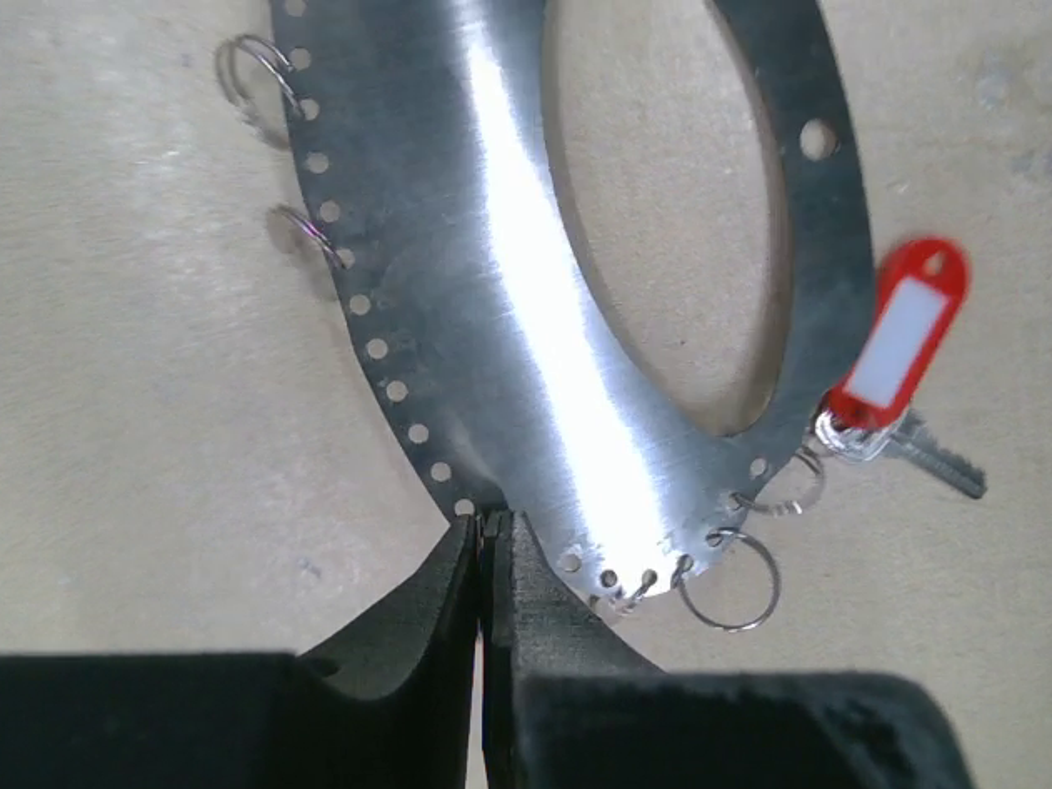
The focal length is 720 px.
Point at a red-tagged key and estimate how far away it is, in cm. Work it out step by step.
Location: (926, 266)
Opposite edges: (851, 425), (944, 240)
Size in the image = √((944 − 851)² + (425 − 240)²) = 207 px
Actual size ≈ 4.9 cm
Distance from the camera = focal length × actual size / size in the image = 720 × 4.9 / 207 = 17.0 cm
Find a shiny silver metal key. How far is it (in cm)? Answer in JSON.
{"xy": [912, 442], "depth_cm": 18.3}
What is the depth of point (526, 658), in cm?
8.0
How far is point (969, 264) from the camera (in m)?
0.172
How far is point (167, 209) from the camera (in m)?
0.156
